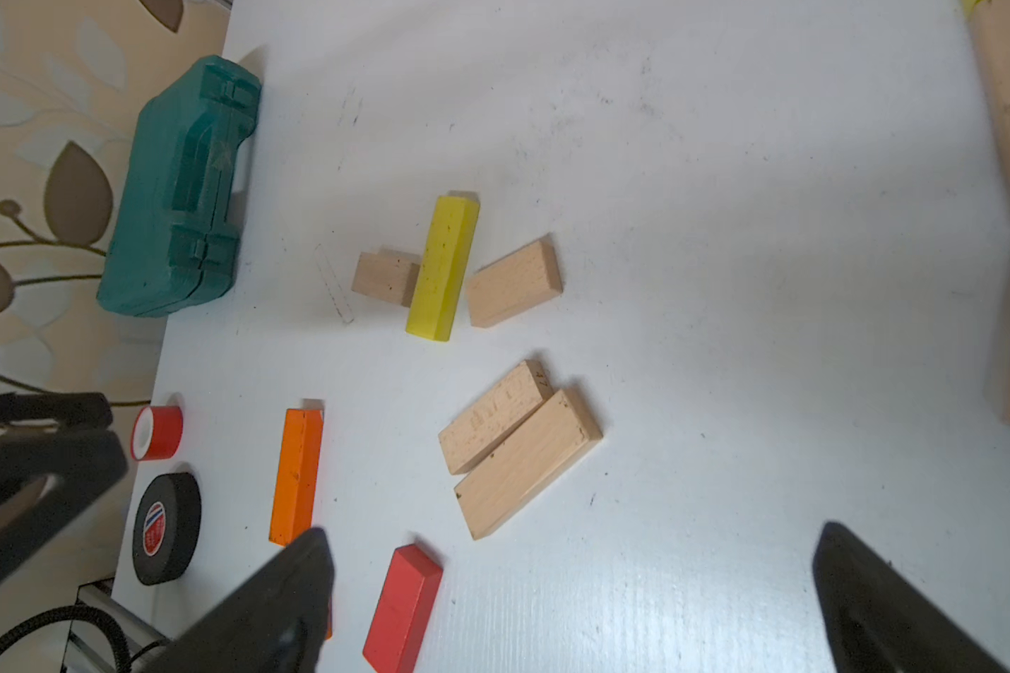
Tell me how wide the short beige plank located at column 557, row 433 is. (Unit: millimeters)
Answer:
approximately 31 mm
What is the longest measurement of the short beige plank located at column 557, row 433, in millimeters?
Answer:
approximately 90 mm
